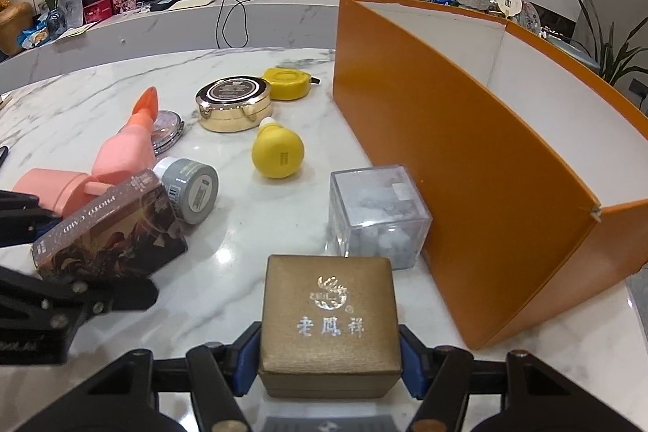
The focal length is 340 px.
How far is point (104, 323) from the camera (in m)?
0.17
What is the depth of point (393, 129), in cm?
21.6
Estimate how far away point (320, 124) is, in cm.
30.3
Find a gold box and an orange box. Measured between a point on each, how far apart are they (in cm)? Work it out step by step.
Gold box: at (329, 341), depth ~ 11.9 cm
Orange box: at (551, 187), depth ~ 10.1 cm
Gap across the image ~ 9.5 cm
Depth gap = 11.9 - 10.1 = 1.8 cm
Distance = sqrt(gap across the image**2 + depth gap**2) = sqrt(9.5**2 + 1.8**2) = 9.7 cm
